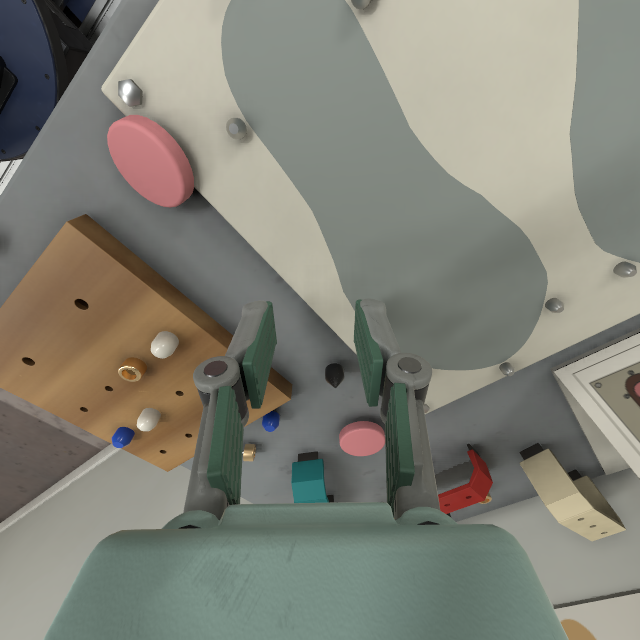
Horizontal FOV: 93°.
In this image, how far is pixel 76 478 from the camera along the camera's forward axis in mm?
1629

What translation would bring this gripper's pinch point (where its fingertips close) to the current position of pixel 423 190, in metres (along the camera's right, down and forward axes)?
(0.055, -0.074, 0.016)

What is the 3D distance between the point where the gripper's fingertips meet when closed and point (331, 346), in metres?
0.088

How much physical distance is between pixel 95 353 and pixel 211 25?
19.6 centimetres

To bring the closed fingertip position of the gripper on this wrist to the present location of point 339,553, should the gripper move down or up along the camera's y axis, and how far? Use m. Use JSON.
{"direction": "down", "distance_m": 0.027}

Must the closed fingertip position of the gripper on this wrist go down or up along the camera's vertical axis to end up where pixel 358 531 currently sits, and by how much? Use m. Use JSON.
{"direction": "down", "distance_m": 0.026}

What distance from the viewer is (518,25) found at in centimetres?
11.9

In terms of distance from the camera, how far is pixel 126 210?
16.8 cm

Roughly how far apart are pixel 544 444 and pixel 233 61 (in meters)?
0.377

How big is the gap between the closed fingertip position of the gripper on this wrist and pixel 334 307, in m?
0.058

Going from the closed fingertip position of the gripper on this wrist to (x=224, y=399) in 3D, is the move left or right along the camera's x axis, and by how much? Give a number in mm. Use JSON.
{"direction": "left", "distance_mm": 26}

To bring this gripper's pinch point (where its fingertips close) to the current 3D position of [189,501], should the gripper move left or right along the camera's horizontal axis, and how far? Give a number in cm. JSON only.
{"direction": "left", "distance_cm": 2.9}

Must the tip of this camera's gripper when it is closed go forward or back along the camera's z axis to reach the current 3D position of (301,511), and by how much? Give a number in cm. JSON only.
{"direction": "back", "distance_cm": 8.0}

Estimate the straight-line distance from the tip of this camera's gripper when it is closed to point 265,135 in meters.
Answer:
0.096

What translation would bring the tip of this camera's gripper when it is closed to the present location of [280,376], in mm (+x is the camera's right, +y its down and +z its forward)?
(-28, 36, 100)

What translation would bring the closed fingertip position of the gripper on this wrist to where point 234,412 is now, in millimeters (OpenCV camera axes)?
(-25, 21, -40)

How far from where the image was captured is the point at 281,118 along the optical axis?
13.5 centimetres

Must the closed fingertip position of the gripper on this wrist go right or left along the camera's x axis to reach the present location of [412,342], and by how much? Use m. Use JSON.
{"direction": "right", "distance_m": 0.065}

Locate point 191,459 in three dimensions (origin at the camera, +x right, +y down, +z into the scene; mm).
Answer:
(-128, 139, 300)

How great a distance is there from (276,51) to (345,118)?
0.121 ft
